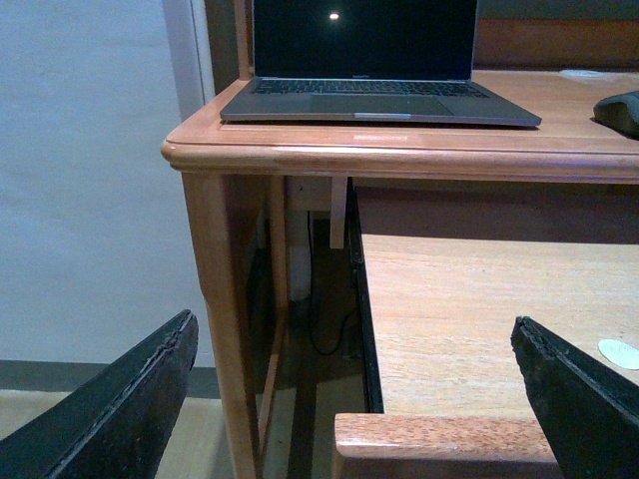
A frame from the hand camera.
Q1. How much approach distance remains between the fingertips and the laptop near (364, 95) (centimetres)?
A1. 38.7 cm

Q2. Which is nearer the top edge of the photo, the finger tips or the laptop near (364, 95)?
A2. The laptop near (364, 95)

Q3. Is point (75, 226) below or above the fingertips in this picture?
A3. Above

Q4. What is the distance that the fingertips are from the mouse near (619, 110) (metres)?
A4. 0.405 m

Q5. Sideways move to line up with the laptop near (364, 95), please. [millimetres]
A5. Right 43 mm

